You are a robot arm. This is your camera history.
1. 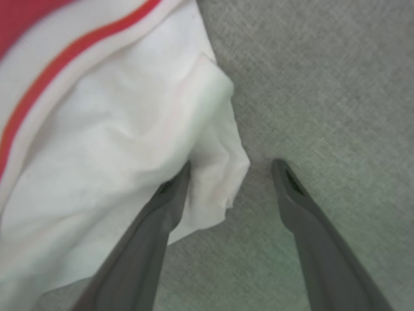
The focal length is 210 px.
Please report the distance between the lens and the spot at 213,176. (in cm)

Depth: 8.7 cm.

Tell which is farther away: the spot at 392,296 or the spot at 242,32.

It would be the spot at 392,296.

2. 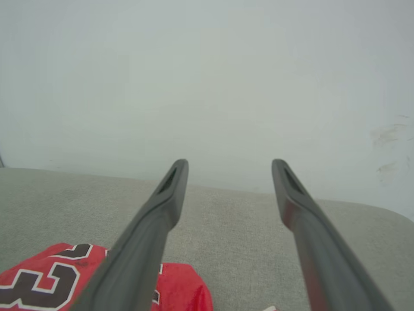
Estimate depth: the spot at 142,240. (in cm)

I'd estimate 7.1 cm.

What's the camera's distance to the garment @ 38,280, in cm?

The garment @ 38,280 sits about 19.3 cm away.

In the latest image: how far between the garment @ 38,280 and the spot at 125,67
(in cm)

58.9 cm or so.

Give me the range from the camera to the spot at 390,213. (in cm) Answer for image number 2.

Approximately 40.4 cm.

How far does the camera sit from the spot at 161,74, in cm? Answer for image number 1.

Around 8.0 cm.

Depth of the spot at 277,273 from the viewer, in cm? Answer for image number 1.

About 9.7 cm.

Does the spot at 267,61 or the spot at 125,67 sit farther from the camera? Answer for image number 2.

The spot at 125,67 sits farther back.

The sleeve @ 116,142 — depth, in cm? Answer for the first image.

It's roughly 8.4 cm from the lens.

